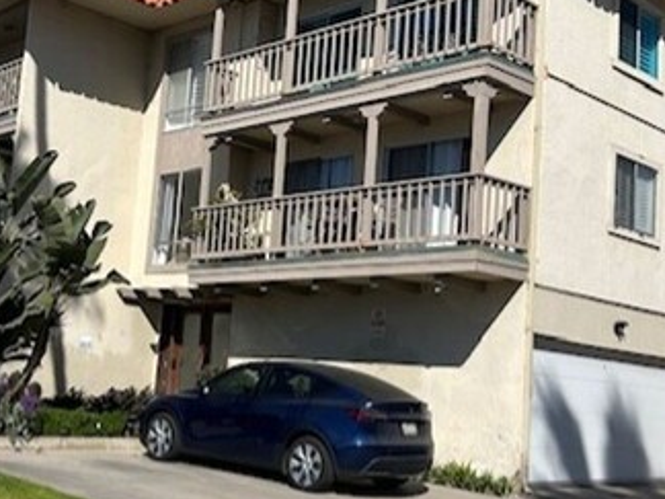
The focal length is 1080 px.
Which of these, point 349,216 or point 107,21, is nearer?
point 349,216

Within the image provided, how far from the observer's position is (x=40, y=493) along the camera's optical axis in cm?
1120

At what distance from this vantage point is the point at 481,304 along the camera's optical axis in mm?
16375

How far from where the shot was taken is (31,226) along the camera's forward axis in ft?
57.5

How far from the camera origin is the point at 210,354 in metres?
21.4

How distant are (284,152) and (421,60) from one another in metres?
3.24

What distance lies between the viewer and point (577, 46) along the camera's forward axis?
56.8ft

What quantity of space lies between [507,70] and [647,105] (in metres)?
4.21

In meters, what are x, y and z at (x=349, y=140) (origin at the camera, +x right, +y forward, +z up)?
(0.30, 19.12, 1.92)

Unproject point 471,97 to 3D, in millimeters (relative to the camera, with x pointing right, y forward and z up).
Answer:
(2044, 16270, 2257)

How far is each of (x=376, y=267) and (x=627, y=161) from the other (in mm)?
5154

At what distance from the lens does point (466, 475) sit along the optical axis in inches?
625

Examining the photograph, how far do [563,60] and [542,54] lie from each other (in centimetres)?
60

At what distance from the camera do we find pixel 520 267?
1569 cm

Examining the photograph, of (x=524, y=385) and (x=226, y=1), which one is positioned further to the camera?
(x=226, y=1)

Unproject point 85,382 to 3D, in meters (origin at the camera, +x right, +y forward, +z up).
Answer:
(-4.77, 20.52, -2.58)

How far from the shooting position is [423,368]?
55.7 ft

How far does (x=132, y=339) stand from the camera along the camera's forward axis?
21660mm

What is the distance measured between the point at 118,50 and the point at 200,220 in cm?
522

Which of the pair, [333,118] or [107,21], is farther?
[107,21]

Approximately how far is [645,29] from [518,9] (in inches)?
151
